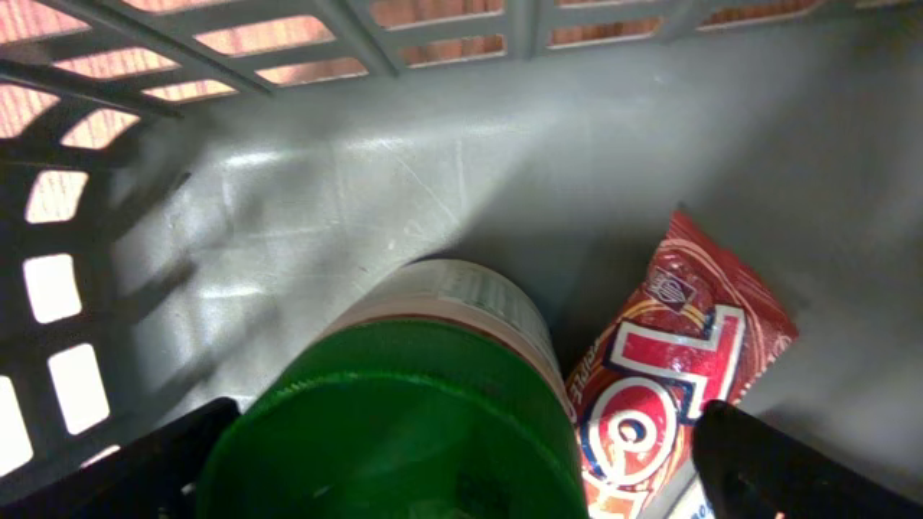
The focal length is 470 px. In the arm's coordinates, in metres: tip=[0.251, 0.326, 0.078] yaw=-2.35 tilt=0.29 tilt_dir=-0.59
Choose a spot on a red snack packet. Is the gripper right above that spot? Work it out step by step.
Red snack packet: at (671, 361)
Where the gripper would land: (460, 425)
Error right in the picture ≈ 0.054 m
Error up in the picture ≈ 0.002 m
Picture right, in the arm's axes = (cos(yaw), sin(yaw)) = (cos(-2.35), sin(-2.35)) = (-0.703, -0.711)
Picture up, in the arm's axes = (-sin(yaw), cos(yaw)) = (0.711, -0.703)
Move = error right · picture right + error up · picture up = 0.054 · (-0.703, -0.711) + 0.002 · (0.711, -0.703) = (-0.037, -0.040) m
New position = tip + move = (0.251, 0.326) + (-0.037, -0.040) = (0.214, 0.286) m
Distance to move = √((-0.037)² + (-0.040)²) = 0.054 m
Lined up (within 0.02 m)? 0.054 ≥ 0.02, so no
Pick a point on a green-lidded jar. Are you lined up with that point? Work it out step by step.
Green-lidded jar: at (404, 433)
Where the gripper would land: (460, 425)
Error right in the picture ≈ -0.007 m
Error up in the picture ≈ 0.013 m
Picture right, in the arm's axes = (cos(yaw), sin(yaw)) = (cos(-2.35), sin(-2.35)) = (-0.703, -0.711)
Picture up, in the arm's axes = (-sin(yaw), cos(yaw)) = (0.711, -0.703)
Move = error right · picture right + error up · picture up = -0.007 · (-0.703, -0.711) + 0.013 · (0.711, -0.703) = (0.014, -0.004) m
New position = tip + move = (0.251, 0.326) + (0.014, -0.004) = (0.265, 0.322) m
Distance to move = √(0.014² + (-0.004)²) = 0.015 m
Lined up (within 0.02 m)? 0.015 < 0.02, so yes
